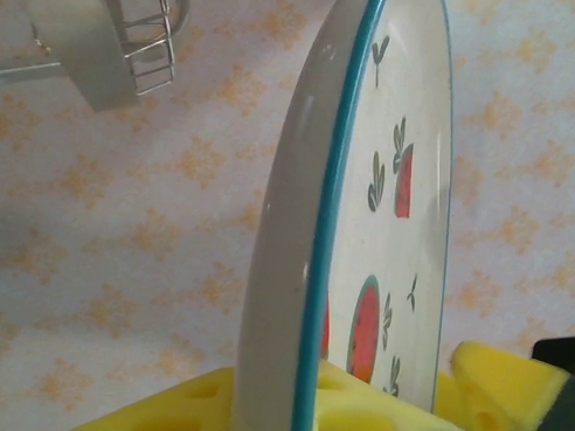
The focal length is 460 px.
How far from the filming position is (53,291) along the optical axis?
0.478 metres

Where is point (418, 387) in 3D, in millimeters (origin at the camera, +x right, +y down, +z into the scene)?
(62, 82, 221)

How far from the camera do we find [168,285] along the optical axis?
19.81 inches

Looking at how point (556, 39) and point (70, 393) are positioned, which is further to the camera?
point (556, 39)

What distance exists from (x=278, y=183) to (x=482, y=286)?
573 mm

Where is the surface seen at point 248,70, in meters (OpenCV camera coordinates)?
(-0.044, -0.163, 0.515)

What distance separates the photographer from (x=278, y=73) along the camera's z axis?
1.714 feet

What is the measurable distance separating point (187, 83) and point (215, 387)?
0.468 meters

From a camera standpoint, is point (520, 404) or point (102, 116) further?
point (102, 116)

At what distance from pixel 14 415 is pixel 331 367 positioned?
0.523 meters

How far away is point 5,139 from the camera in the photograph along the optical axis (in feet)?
1.522

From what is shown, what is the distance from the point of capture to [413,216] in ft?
0.672

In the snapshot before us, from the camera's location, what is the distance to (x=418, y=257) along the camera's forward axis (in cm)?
21.6

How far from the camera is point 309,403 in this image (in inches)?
2.18

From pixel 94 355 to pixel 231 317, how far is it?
0.155 metres

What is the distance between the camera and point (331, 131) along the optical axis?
0.063 metres

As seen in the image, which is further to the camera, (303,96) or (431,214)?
(431,214)

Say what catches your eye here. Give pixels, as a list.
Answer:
- watermelon-print plate [365,227]
